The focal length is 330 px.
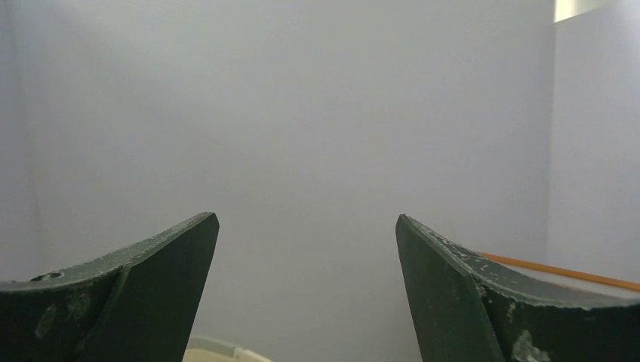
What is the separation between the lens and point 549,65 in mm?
869

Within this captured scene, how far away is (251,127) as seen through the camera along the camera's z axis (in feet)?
2.245

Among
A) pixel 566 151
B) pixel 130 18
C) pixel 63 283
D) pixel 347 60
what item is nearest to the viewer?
pixel 63 283

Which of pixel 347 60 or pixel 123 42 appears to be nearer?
pixel 123 42

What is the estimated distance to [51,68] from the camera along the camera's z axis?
585mm

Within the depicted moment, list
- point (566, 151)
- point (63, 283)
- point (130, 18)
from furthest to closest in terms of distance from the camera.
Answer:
point (566, 151) → point (130, 18) → point (63, 283)

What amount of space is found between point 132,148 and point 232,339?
450 mm

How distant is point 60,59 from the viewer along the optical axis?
587mm

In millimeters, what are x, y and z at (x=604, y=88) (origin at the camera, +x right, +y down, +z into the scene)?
(672, -223, 759)

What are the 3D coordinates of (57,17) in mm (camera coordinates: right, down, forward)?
(-472, -299, 582)

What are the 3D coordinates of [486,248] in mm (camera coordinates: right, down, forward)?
(444, 174, 859)

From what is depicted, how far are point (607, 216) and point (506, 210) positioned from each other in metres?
0.211

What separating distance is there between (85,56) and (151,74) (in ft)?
0.373

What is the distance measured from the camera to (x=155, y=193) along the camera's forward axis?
25.39 inches

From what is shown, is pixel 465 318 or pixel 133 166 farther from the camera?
pixel 133 166

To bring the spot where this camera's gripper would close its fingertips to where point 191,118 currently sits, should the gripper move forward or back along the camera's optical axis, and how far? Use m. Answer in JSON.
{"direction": "forward", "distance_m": 0.504}

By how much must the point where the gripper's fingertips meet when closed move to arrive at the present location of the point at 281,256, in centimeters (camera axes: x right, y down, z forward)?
(-7.6, 14.3, 56.9)

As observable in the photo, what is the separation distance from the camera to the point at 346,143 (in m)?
0.740

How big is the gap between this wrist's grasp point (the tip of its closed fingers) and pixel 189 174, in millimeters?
572

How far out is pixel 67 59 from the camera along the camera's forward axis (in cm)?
59.0

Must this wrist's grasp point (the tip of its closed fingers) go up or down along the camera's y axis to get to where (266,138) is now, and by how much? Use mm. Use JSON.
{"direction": "up", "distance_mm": 113}

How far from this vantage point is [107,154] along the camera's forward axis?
617mm

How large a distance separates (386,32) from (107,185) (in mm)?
675

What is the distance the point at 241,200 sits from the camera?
0.689m

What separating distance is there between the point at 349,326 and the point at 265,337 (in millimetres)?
199

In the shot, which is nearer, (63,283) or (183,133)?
(63,283)

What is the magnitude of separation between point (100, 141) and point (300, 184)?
39.9 cm
